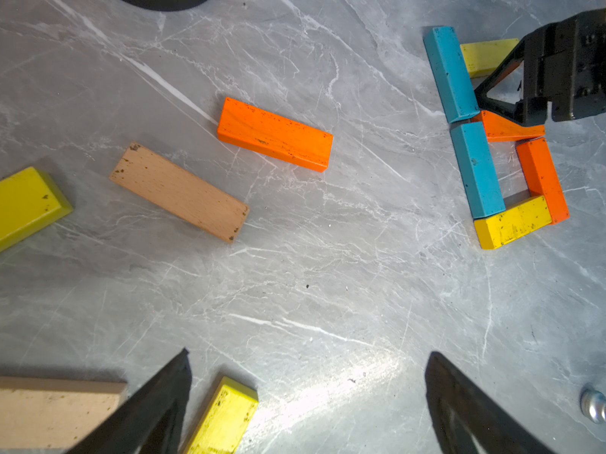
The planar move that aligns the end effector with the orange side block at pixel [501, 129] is 201 mm right and 49 mm up.
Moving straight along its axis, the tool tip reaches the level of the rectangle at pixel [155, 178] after 105 mm.
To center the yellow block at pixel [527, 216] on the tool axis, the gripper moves 224 mm right and 25 mm down.
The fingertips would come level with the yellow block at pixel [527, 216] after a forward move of 174 mm.
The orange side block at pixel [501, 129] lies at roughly 267 mm from the camera.
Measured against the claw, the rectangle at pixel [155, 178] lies left.
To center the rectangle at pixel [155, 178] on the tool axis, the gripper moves 105 mm left and 35 mm up.
